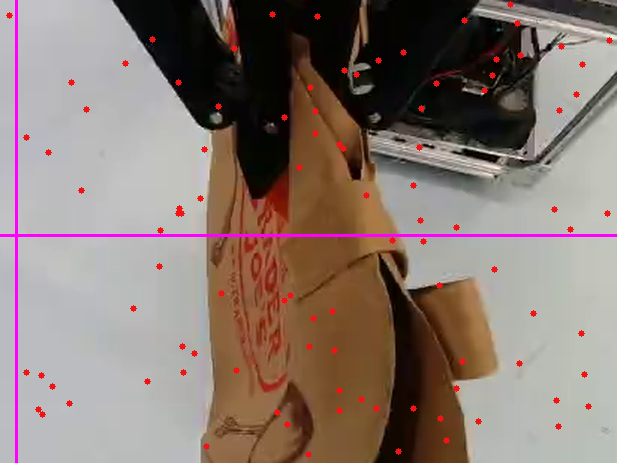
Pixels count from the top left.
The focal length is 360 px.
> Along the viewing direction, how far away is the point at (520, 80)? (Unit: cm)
61.0cm
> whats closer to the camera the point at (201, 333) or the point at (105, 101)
the point at (201, 333)
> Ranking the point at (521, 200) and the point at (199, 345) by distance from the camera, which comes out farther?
the point at (521, 200)
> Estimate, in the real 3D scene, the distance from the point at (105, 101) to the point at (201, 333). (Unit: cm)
54.7cm
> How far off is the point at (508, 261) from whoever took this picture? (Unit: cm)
62.7cm
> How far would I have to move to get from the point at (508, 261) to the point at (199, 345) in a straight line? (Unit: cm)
53.6cm
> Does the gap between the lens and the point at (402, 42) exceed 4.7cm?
yes
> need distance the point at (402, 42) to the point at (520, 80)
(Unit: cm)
61.8cm
